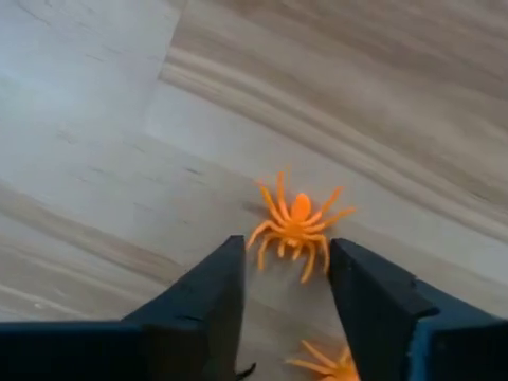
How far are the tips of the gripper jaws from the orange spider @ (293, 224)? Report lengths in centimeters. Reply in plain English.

Measured at the fingertips, my distance to the orange spider @ (293, 224) is 1.1 cm.

